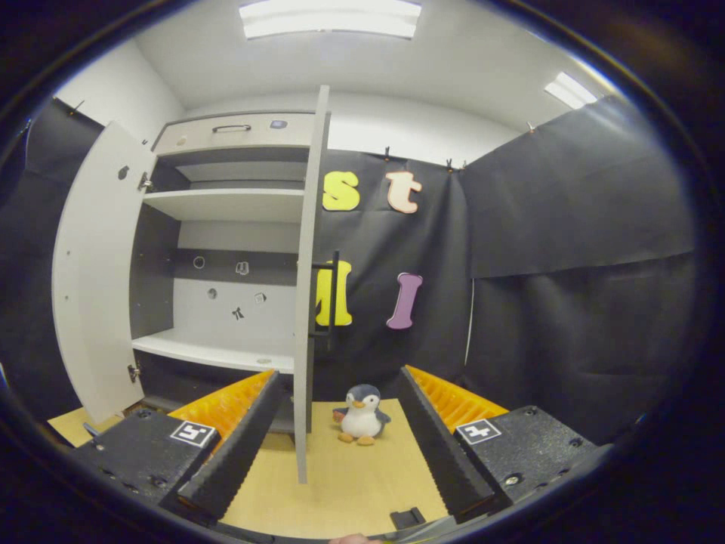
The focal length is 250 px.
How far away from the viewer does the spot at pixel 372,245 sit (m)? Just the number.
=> 1.066
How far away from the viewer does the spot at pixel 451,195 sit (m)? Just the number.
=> 1.178
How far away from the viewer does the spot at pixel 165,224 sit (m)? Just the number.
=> 0.570
